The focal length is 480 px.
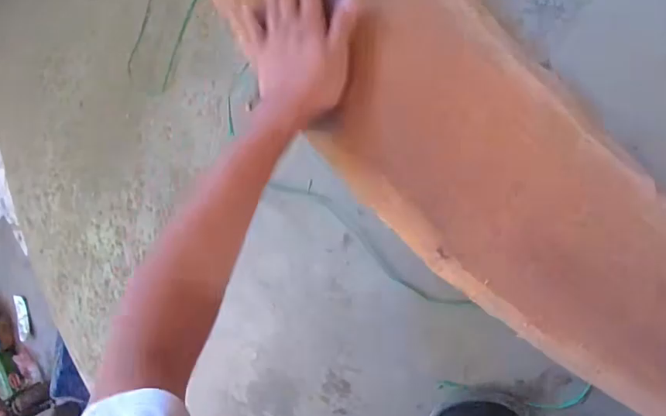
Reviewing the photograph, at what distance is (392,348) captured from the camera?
552 millimetres

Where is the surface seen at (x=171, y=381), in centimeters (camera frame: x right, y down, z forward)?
(-12.7, 12.3, 32.6)

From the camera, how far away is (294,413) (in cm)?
64.2

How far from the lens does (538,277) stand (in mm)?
390

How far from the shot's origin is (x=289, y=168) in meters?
0.58

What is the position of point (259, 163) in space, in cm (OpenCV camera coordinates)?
(-6.2, -3.6, 39.3)

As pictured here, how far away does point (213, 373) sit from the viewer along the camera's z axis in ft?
2.33

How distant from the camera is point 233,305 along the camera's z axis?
0.66m

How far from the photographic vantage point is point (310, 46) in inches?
16.15

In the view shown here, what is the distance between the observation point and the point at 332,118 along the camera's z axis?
0.46 metres

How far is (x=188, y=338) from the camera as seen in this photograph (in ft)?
1.13

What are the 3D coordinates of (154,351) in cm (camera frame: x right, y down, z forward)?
(-13.8, 10.0, 32.7)
